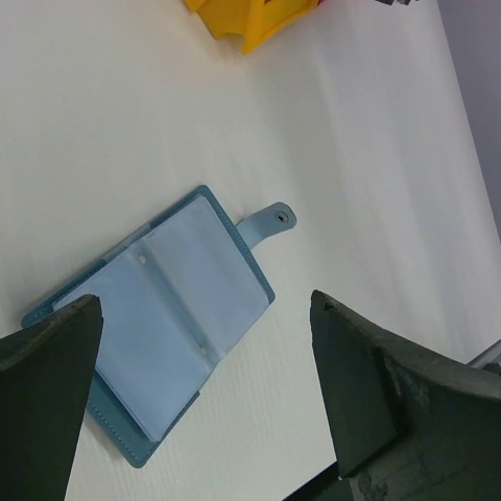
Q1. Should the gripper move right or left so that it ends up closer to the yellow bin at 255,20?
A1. right

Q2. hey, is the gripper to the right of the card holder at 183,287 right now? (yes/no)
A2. yes

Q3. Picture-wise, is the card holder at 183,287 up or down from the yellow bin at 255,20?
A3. down

